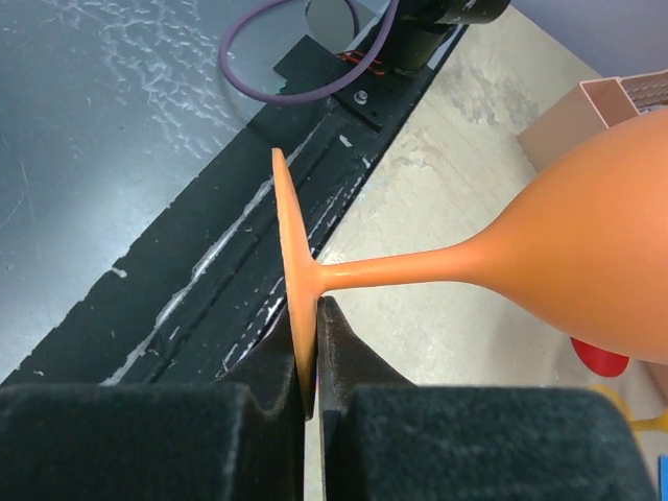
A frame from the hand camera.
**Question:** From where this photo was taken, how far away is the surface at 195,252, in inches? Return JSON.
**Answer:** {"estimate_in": 12.9}

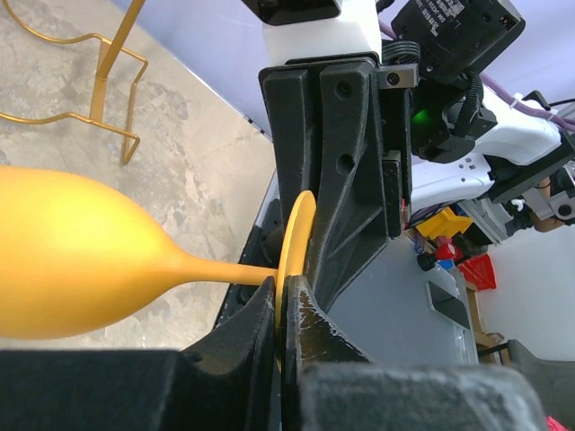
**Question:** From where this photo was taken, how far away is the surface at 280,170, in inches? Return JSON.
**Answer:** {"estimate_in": 7.5}

